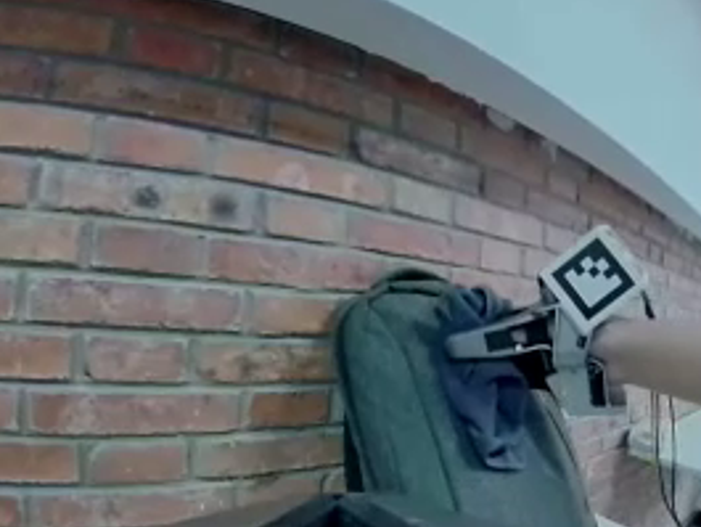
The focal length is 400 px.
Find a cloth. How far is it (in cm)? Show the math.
Pixel: (485, 393)
Edge pixels: (465, 289), (502, 471)
Size in the image = √((502 − 465)² + (471 − 289)²) = 186 px
Actual size ≈ 18.2 cm
Distance from the camera = focal length × actual size / size in the image = 400 × 18.2 / 186 = 39.1 cm
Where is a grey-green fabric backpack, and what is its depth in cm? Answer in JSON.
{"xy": [408, 443], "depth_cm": 33.9}
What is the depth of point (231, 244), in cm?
44.1
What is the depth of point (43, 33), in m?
0.327
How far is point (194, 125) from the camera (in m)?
0.412
